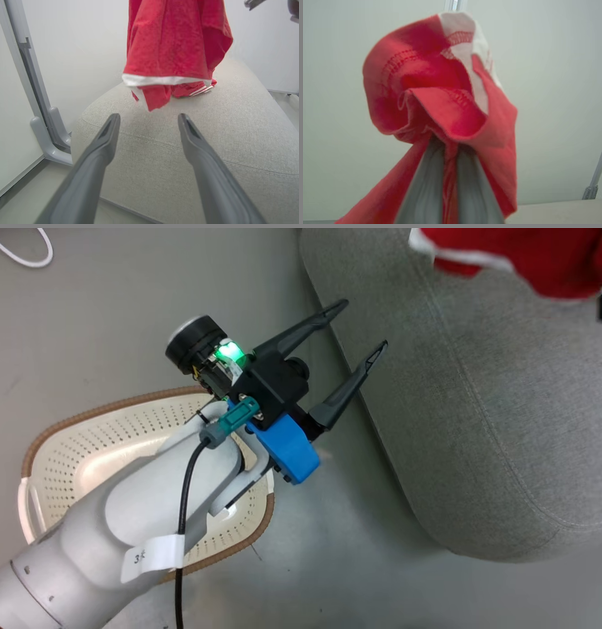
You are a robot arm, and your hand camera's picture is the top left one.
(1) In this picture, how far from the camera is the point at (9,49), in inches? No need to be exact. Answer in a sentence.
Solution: The point at (9,49) lies at roughly 17 inches from the camera.
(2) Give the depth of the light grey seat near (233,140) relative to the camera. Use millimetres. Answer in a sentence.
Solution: Relative to the camera, the light grey seat near (233,140) sits at a depth of 284 millimetres.
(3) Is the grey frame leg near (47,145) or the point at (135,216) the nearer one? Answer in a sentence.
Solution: When the grey frame leg near (47,145) and the point at (135,216) are compared by distance to the camera, the closer is the point at (135,216).
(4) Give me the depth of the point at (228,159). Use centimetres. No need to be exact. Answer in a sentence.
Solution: The point at (228,159) appears at a camera distance of 27 centimetres.
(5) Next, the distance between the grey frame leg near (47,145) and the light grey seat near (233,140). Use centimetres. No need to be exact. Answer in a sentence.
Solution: A string stretched from the grey frame leg near (47,145) to the light grey seat near (233,140) would measure 66 centimetres.
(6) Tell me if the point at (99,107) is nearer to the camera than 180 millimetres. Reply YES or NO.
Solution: NO
